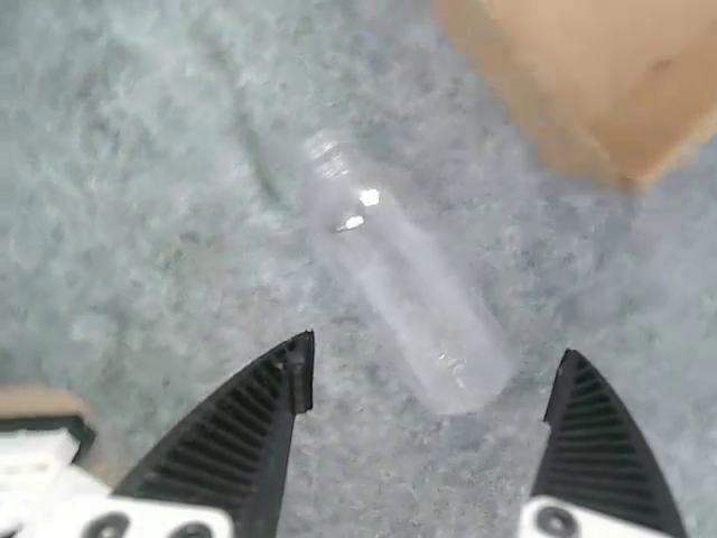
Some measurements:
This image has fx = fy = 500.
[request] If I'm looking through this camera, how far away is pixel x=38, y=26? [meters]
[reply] 0.167 meters.
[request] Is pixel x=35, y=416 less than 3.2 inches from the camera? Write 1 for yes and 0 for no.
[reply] 0
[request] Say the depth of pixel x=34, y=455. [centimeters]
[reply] 19.6 centimeters.
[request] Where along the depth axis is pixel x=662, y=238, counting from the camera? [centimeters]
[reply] 22.8 centimeters.
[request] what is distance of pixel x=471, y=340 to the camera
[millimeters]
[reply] 223 millimeters.
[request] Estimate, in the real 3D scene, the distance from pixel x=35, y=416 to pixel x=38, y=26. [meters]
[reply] 0.145 meters.
